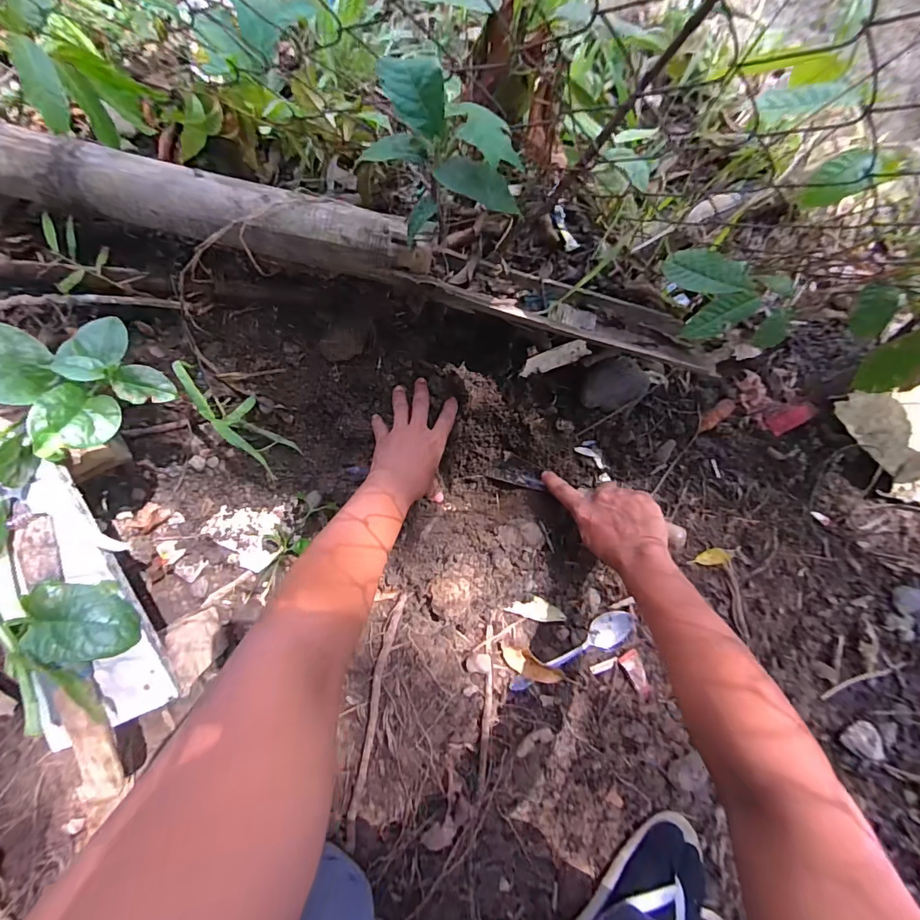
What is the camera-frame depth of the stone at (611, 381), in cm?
56.1
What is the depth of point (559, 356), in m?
0.549
